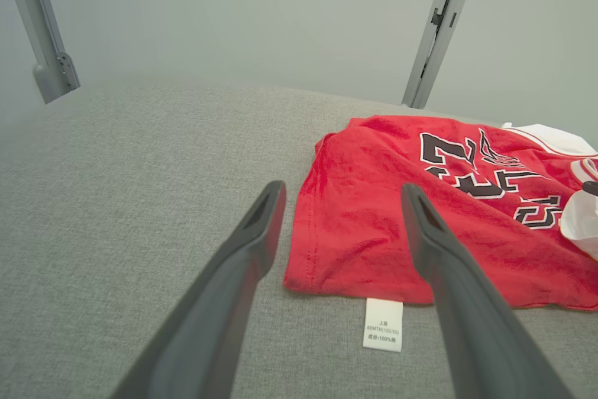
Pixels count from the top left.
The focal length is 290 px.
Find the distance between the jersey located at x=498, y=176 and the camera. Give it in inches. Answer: 12.2
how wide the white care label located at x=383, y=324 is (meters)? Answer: 0.025
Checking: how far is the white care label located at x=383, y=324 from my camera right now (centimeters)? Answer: 19.3
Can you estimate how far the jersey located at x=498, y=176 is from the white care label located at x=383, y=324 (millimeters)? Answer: 210
